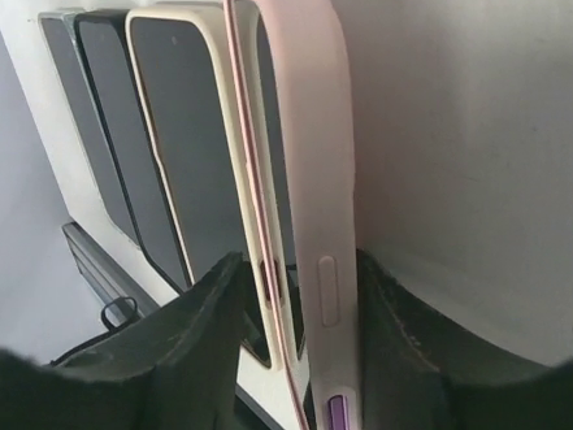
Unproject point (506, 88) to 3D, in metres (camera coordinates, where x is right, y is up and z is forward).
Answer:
(0.040, 0.023, 0.089)

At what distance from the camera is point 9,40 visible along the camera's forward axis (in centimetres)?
49.8

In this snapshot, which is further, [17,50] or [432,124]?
[17,50]

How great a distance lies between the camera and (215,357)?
9.8cm

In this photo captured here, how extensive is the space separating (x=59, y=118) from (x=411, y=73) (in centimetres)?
40.7

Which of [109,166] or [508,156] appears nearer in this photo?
[508,156]

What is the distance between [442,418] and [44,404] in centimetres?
3.9

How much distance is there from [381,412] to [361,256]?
0.148 feet

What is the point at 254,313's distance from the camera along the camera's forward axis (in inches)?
8.05

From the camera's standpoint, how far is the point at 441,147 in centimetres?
10.7

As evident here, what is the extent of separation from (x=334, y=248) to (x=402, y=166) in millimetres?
27

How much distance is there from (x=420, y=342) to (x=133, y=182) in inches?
9.07

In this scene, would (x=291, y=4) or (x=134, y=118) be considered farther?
(x=134, y=118)

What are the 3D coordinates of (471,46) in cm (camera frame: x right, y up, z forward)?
(3.4, 3.1, 9.2)

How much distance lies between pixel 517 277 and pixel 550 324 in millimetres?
11

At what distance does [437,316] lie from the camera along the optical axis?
0.093 meters

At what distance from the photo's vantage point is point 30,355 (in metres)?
0.708

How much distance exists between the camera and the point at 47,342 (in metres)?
0.716

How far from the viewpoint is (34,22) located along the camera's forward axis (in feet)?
1.250

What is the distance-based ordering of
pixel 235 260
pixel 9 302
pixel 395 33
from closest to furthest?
pixel 395 33
pixel 235 260
pixel 9 302

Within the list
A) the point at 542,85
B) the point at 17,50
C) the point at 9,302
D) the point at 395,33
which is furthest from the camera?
the point at 9,302

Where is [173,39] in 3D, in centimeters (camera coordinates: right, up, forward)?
(-3.8, 5.9, 17.0)

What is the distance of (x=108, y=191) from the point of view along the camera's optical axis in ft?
1.129
